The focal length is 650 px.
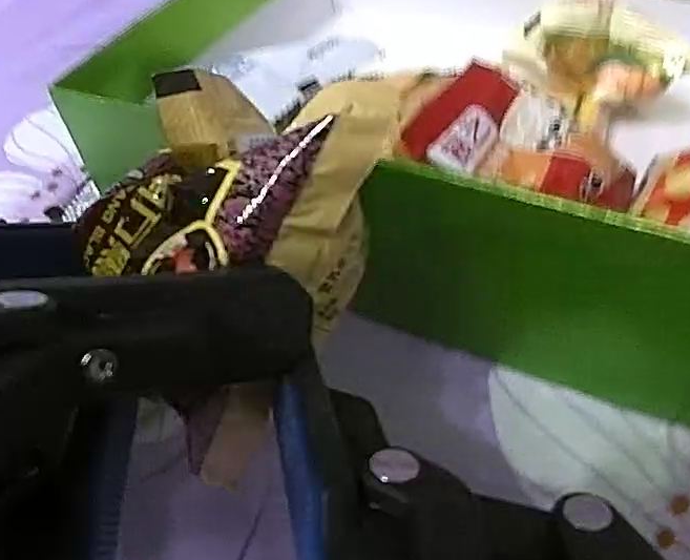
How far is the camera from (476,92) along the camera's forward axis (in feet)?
0.709

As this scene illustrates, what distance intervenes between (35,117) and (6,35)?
15.6cm

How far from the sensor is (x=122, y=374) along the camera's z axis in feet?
0.259

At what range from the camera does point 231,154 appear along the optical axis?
122 mm

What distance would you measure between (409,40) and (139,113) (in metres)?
0.185

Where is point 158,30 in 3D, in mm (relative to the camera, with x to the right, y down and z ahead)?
(-79, -108, 256)

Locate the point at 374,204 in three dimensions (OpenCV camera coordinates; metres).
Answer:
(0.008, -0.020, 0.168)

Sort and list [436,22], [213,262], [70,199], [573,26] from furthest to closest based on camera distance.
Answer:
[436,22] > [70,199] > [573,26] > [213,262]

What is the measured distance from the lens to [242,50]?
0.306 m

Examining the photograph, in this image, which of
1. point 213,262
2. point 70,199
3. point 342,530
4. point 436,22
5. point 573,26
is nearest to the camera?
point 342,530

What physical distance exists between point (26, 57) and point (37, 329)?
16.18 inches

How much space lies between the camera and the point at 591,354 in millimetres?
166

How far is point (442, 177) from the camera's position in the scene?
0.149 meters

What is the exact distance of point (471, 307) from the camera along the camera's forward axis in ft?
0.585

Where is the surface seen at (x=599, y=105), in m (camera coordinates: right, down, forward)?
(0.107, -0.066, 0.245)

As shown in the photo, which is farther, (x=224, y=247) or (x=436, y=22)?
(x=436, y=22)

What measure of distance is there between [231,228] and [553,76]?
0.619 ft

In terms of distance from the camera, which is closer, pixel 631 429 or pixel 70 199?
pixel 631 429

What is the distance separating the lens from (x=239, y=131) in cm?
12.9

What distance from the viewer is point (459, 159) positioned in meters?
0.199

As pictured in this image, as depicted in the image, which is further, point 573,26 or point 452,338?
point 573,26

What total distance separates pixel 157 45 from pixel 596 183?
0.620ft

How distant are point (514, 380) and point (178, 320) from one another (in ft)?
0.425
